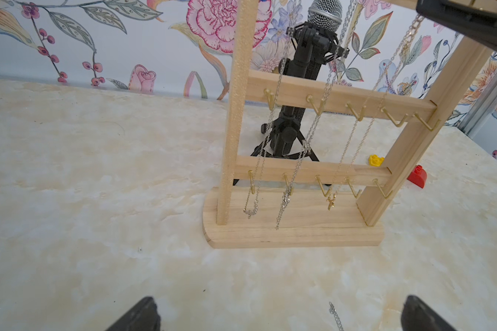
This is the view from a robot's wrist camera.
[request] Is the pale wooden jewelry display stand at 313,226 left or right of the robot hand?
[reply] right
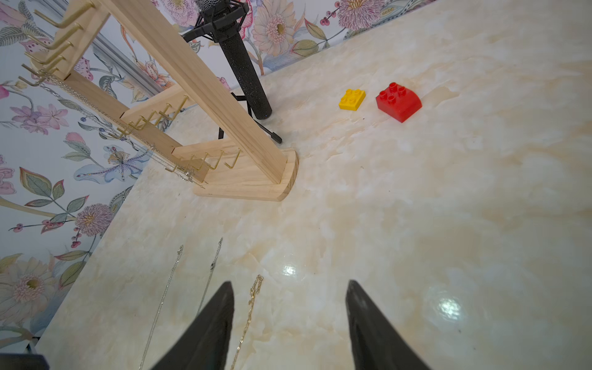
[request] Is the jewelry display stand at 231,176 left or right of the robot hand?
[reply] left
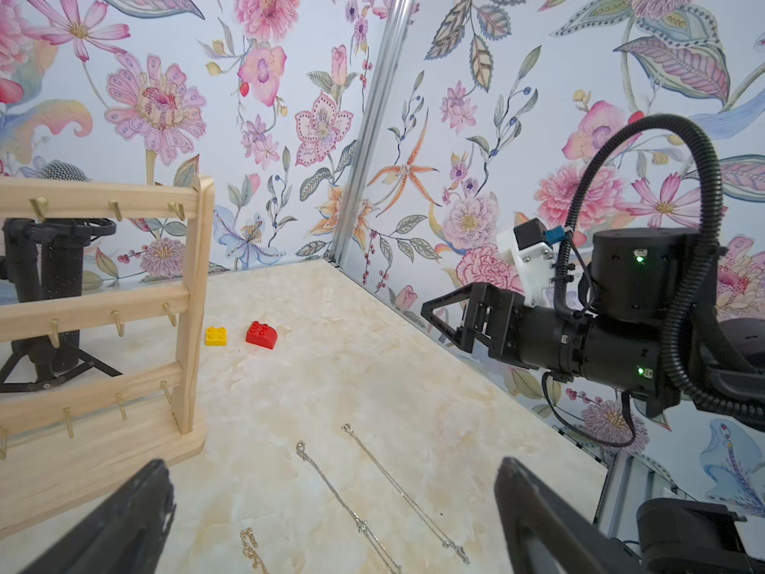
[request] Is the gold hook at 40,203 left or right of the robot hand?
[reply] left
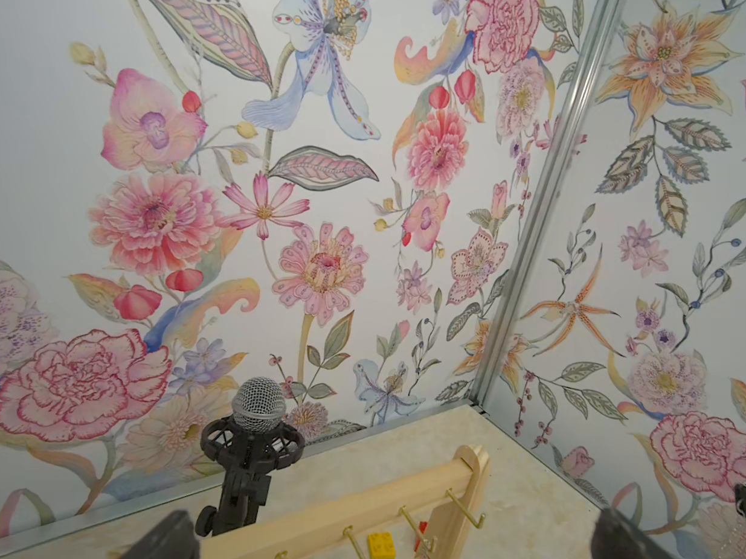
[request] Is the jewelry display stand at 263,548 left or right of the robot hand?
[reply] left
